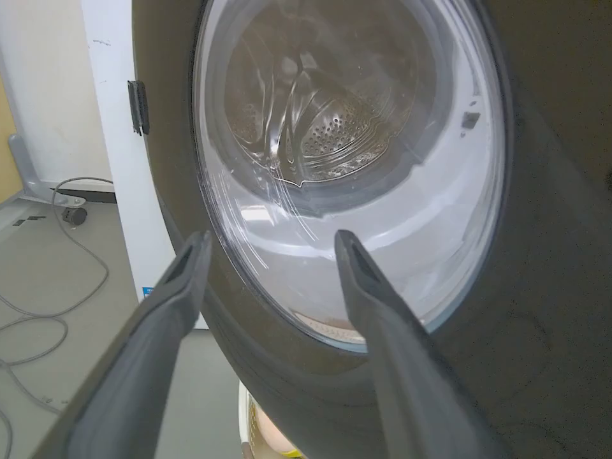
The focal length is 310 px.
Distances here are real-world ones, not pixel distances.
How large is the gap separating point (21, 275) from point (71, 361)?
0.332 metres

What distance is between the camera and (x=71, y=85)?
789 millimetres

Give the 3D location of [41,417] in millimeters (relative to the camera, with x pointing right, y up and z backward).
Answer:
(-444, -319, -473)

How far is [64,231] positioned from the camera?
86.7 cm

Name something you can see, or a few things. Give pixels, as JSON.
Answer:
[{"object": "door", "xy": [543, 268]}]

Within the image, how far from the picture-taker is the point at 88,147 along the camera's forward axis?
898mm

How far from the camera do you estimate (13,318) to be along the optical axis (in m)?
0.609

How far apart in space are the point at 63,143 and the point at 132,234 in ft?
2.205

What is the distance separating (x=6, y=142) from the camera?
2.590 feet

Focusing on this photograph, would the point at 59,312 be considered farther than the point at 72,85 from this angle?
No

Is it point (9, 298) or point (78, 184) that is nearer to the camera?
point (9, 298)

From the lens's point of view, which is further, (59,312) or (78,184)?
(78,184)

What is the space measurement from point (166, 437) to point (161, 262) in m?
0.283

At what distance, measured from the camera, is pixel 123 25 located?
12.81 inches

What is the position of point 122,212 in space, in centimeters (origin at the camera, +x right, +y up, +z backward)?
(-29.1, 2.6, -46.4)

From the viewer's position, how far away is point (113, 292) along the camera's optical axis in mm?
705

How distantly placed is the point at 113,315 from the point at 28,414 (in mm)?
224

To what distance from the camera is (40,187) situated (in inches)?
35.31
